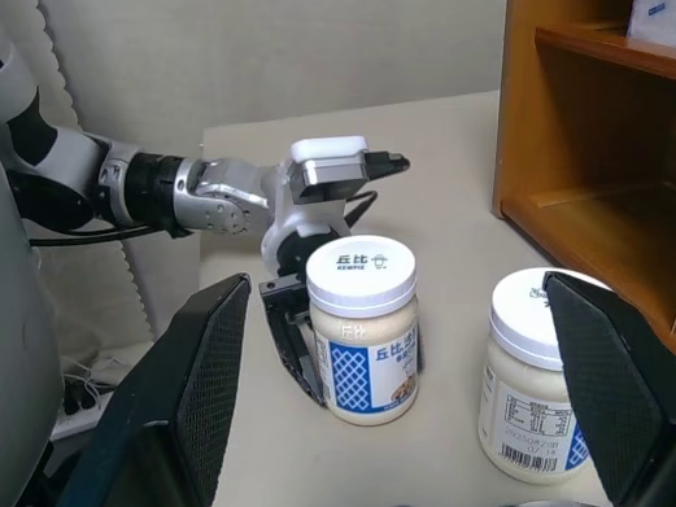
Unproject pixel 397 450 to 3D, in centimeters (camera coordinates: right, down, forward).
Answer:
(3.0, 9.9, 25.5)

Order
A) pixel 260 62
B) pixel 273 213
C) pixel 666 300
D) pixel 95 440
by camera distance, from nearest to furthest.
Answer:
pixel 95 440, pixel 666 300, pixel 273 213, pixel 260 62

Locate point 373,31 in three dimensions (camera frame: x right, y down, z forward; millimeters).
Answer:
(66, -417, 954)

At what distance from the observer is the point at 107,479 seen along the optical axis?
0.06 metres

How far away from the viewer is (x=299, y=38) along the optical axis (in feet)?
3.07

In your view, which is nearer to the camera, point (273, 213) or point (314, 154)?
point (314, 154)

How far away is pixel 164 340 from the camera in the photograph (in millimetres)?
82

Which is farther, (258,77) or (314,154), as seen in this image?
(258,77)

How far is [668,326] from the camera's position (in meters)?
0.28

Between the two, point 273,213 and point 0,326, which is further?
point 273,213

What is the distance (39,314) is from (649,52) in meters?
0.39

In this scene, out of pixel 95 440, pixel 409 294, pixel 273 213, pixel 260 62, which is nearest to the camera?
pixel 95 440

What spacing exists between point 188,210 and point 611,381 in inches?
13.64

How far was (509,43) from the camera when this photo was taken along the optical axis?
0.37 meters

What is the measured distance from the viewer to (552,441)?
211 millimetres

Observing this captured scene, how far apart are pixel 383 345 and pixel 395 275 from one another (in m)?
0.03

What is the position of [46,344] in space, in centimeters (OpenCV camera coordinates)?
(-19.2, 6.0, 33.8)

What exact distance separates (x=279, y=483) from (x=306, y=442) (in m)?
0.03

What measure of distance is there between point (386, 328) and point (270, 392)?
0.320ft

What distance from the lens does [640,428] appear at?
7.0cm

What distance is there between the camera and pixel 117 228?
40.8cm

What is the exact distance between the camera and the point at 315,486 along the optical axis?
0.794ft

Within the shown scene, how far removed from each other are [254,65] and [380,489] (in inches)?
34.08
